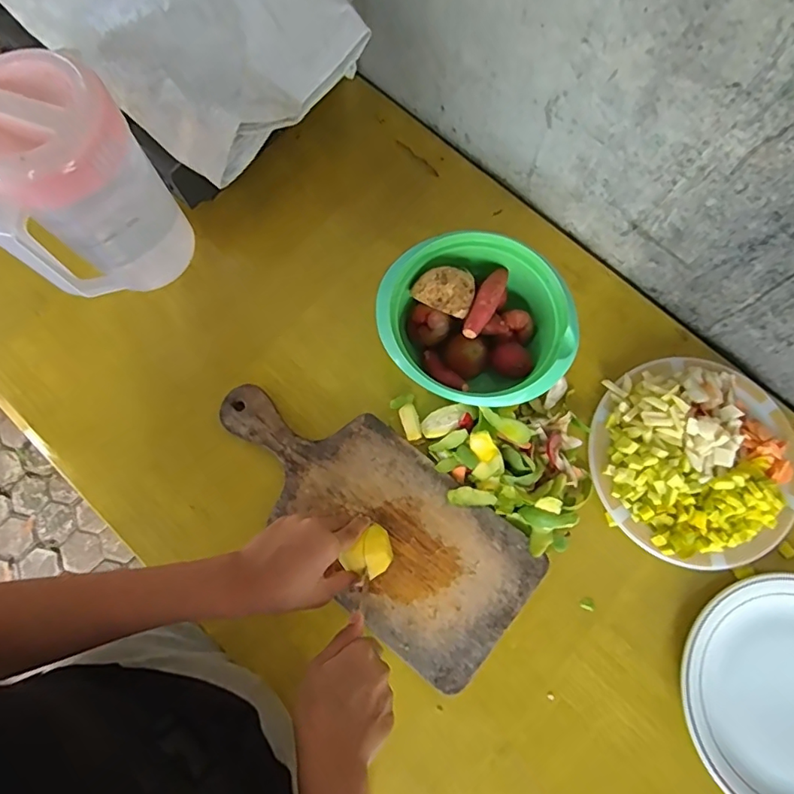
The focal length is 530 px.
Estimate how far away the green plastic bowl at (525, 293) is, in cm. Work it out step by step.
Edge pixels: (374, 318), (578, 318)
Actual size ≈ 21.9 cm
Size in pixels = 578 − 374 = 204 px
Depth = focal length × actual size / size in pixels = 530 × 21.9 / 204 = 56.9 cm
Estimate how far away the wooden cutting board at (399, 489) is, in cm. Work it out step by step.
Edge pixels: (221, 404), (504, 631)
Actual size ≈ 38.3 cm
Size in pixels = √((504 − 221)² + (631 − 404)²) = 363 px
Depth = focal length × actual size / size in pixels = 530 × 38.3 / 363 = 55.9 cm
